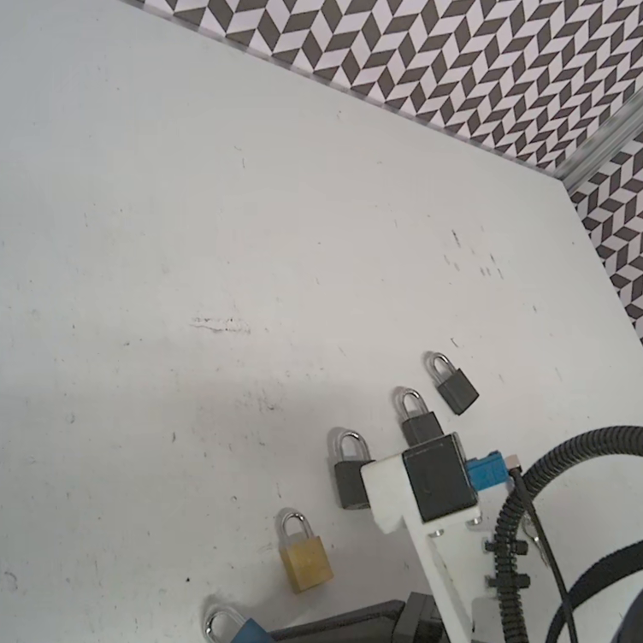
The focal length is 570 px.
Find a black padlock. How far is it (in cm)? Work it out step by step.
Pixel: (455, 386)
Edges: (430, 353), (469, 406)
Span in pixels = sqrt((469 - 430)^2 + (406 - 353)^2) = 66 px
Physical span ≈ 5.4 cm
Distance from the camera = focal length * physical span / span in pixels = 570 * 5.4 / 66 = 46.6 cm
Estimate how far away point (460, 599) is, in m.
0.249
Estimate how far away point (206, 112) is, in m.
0.467
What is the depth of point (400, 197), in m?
0.576
